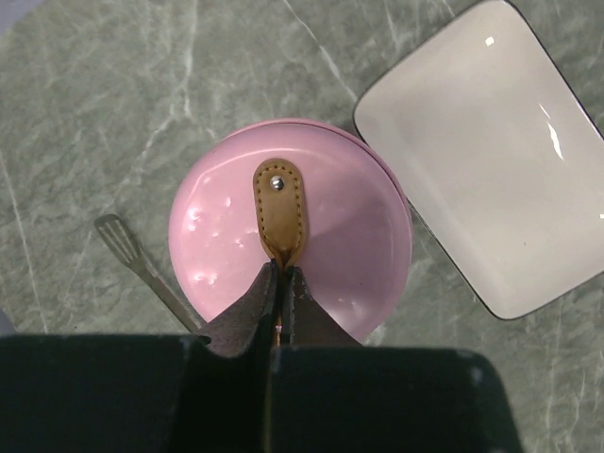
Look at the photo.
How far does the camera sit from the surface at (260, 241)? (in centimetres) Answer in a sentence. The camera is separated from the surface at (260, 241) by 15 cm.
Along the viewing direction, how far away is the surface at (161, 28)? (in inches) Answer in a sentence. From where the picture was taken, the surface at (161, 28) is about 14 in away.
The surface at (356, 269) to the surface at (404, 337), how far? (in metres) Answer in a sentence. The distance separating the surface at (356, 269) and the surface at (404, 337) is roughly 0.27 m.
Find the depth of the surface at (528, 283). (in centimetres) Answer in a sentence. In camera coordinates, the surface at (528, 283) has a depth of 34 cm.
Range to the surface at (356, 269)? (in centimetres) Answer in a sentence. Seen from the camera, the surface at (356, 269) lies at a depth of 15 cm.
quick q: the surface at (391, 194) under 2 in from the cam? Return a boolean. False
